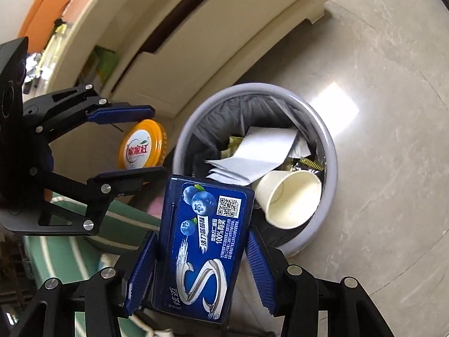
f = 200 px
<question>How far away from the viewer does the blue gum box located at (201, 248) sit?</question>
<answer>10.3 cm</answer>
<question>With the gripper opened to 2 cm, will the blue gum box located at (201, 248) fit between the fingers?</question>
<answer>No</answer>
